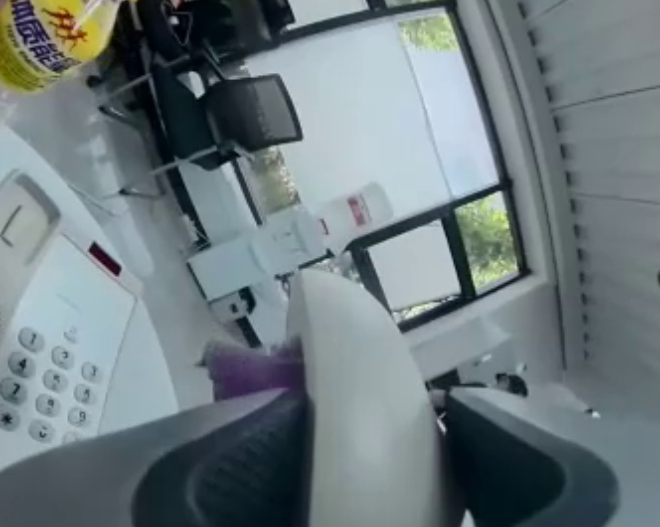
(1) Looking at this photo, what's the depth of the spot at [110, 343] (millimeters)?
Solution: 237 mm.
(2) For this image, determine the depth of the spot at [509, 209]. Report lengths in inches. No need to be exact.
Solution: 96 in.
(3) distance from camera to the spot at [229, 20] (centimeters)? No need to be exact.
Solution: 155 cm.
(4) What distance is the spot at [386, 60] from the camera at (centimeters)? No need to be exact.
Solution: 208 cm.
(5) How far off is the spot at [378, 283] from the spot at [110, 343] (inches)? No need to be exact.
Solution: 95 in.
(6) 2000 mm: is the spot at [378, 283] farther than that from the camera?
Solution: Yes.
